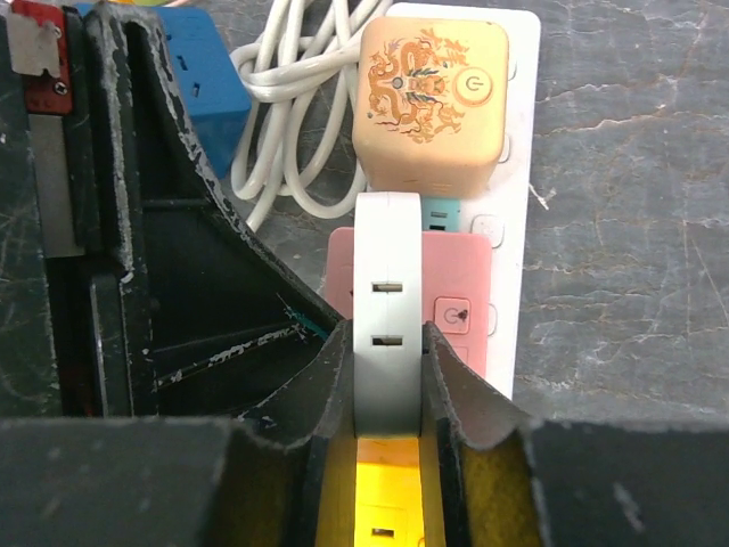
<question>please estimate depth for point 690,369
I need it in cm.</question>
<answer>24.8 centimeters</answer>
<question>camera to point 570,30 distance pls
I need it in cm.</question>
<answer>26.9 centimeters</answer>
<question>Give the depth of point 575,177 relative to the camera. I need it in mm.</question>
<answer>262 millimeters</answer>
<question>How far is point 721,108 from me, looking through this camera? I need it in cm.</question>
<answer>25.8 centimeters</answer>
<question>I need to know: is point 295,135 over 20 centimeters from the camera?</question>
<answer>Yes</answer>
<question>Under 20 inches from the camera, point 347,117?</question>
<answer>Yes</answer>
